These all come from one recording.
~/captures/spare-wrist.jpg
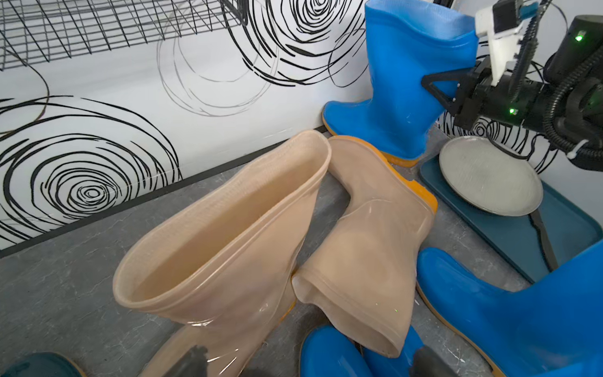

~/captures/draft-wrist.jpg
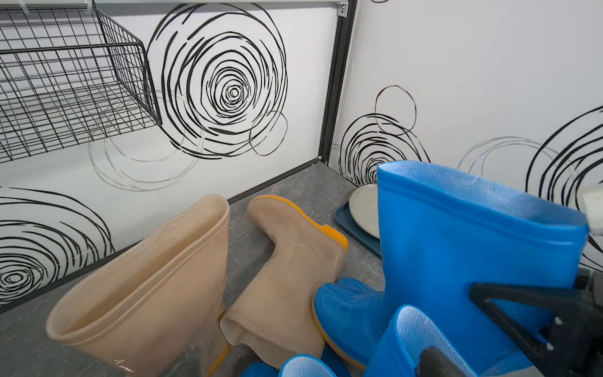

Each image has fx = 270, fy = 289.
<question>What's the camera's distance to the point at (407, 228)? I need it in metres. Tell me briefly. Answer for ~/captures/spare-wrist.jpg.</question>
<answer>0.431 meters.</answer>
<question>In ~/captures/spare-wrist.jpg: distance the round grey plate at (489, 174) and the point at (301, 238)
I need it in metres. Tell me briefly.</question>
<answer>Approximately 0.504 meters.</answer>
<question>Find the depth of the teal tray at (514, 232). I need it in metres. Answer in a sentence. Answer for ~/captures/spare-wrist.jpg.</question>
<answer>That's 0.490 meters.</answer>
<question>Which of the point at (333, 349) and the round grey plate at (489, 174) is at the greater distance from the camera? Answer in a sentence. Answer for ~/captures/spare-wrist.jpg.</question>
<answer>That would be the round grey plate at (489, 174).</answer>
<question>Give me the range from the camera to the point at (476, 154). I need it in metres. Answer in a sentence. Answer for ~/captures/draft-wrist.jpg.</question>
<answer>Its depth is about 0.582 meters.</answer>
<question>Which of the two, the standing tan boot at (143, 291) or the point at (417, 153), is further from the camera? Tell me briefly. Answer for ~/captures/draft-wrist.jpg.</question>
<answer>The point at (417, 153), I'd say.</answer>
